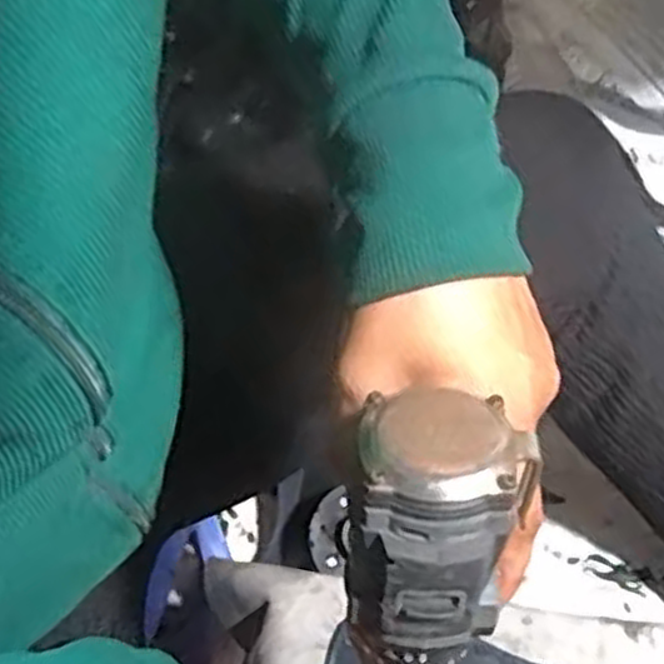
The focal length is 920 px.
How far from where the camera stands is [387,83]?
1.082 feet

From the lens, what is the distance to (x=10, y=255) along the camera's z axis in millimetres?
236

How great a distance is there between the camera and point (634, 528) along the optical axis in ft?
2.862

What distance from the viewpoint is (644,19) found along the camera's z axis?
616 mm

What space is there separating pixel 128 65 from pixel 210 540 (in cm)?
46.3

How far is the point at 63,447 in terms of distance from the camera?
0.880 ft

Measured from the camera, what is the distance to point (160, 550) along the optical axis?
0.648 meters

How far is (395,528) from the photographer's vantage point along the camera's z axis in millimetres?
275

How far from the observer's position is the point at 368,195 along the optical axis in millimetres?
326

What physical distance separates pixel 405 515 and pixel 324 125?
0.469 ft

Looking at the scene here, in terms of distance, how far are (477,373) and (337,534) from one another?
0.458 m

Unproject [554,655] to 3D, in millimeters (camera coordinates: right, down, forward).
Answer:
(136, 198, 531)

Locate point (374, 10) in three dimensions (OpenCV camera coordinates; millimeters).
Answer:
(15, -105, 341)

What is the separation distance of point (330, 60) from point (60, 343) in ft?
0.492

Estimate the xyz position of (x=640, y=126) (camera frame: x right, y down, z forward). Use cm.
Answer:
(20.6, -13.1, 64.2)

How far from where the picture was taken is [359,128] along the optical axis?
0.329 m
